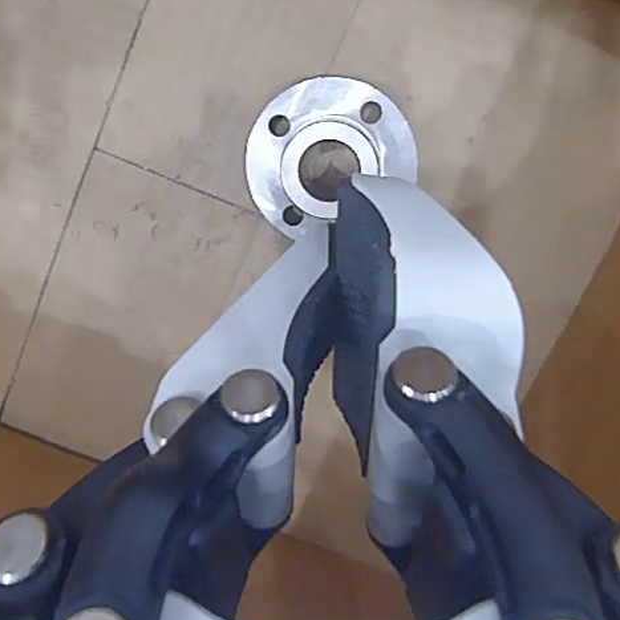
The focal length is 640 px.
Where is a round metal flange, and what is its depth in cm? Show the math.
Position in the image: (283, 150)
Edges: (247, 186), (398, 110)
Size in the image = √((398 − 247)² + (186 − 110)²) = 169 px
Actual size ≈ 5.4 cm
Distance from the camera = focal length × actual size / size in the image = 640 × 5.4 / 169 = 20.4 cm
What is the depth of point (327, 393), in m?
0.232
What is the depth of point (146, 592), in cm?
6.3
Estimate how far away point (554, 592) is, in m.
0.063
